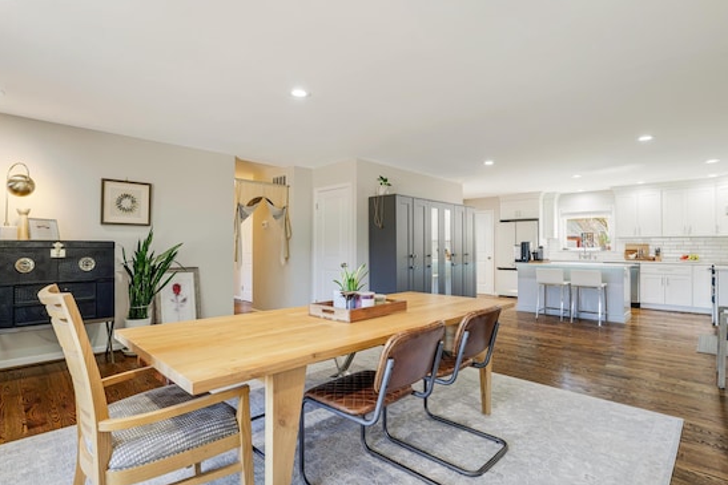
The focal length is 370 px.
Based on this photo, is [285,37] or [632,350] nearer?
[285,37]

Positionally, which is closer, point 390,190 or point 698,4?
point 698,4

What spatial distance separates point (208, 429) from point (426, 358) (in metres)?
0.95

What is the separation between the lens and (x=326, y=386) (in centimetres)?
187

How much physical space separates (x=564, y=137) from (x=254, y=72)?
3462 mm

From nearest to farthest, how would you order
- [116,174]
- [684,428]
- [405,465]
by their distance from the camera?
[405,465]
[684,428]
[116,174]

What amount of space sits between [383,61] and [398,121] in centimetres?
120

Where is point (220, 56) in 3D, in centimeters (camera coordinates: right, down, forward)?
(-94, -121, 239)

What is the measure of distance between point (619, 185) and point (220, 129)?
7.35m

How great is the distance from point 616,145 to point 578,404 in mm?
3365

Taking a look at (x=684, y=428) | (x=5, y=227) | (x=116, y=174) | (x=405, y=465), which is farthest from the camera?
(x=116, y=174)

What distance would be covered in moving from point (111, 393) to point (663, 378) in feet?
15.2

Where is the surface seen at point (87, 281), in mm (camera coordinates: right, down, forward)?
(-2671, 374, 3481)

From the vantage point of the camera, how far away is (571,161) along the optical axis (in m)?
5.37

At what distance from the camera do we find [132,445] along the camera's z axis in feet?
4.07

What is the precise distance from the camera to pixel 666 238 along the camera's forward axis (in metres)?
7.08

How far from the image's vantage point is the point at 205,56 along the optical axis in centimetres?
239

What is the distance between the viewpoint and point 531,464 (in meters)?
1.93

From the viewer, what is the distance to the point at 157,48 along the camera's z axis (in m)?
2.29

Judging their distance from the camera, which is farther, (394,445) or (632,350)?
(632,350)

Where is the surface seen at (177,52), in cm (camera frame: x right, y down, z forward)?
(-119, -121, 234)

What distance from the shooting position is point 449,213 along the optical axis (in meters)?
5.91

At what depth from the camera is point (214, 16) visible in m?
1.99
